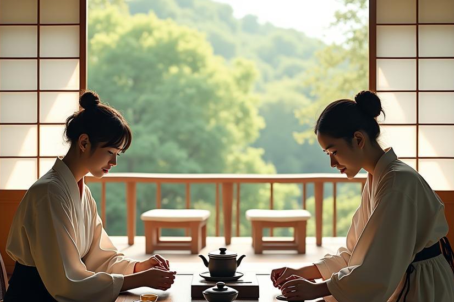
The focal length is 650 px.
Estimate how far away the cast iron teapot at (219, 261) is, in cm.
273.4
